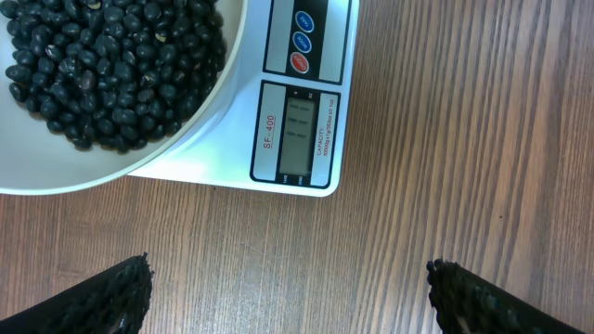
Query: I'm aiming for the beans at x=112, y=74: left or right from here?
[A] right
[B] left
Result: B
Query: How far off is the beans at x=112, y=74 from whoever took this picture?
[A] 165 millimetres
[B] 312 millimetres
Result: A
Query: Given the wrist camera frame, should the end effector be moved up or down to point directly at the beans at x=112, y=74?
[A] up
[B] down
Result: A
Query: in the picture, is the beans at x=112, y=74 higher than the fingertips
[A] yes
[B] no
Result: A
